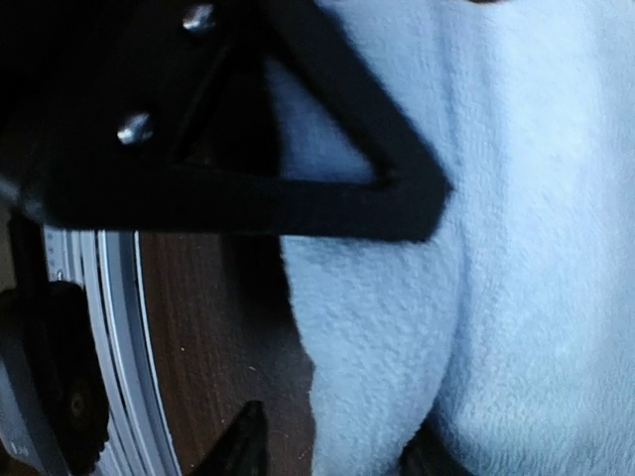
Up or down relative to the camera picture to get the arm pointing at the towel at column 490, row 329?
up
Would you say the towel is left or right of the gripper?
right
